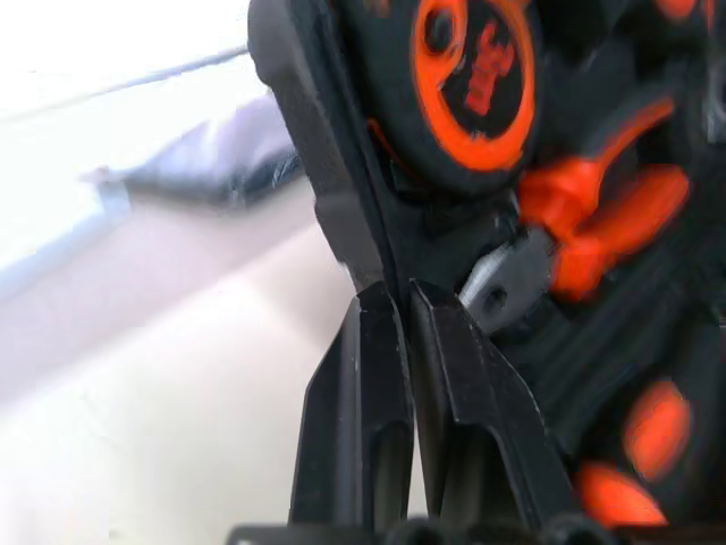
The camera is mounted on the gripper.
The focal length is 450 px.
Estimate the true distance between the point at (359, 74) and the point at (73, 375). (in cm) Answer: 21.0 cm
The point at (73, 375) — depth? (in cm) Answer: 21.5 cm
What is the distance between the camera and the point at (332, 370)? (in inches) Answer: 2.7 in
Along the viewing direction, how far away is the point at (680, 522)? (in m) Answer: 0.102 m
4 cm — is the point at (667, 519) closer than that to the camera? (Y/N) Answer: N
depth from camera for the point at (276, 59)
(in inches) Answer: 3.2 in
